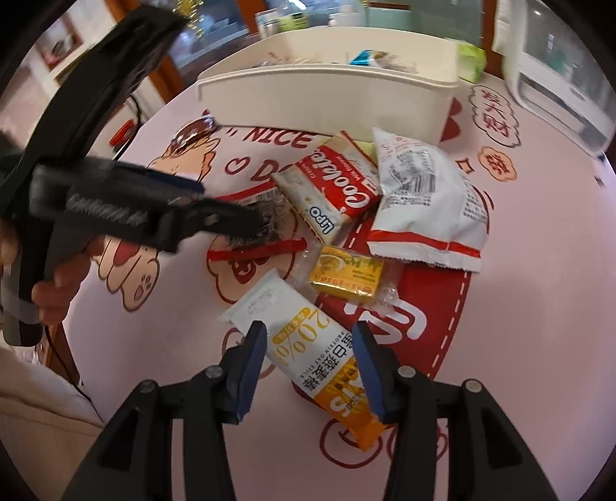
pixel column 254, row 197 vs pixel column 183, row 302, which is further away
pixel column 254, row 197
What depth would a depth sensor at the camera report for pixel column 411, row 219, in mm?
117 millimetres
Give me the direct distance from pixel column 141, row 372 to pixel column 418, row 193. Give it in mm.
259 millimetres
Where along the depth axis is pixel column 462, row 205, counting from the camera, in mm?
113 millimetres
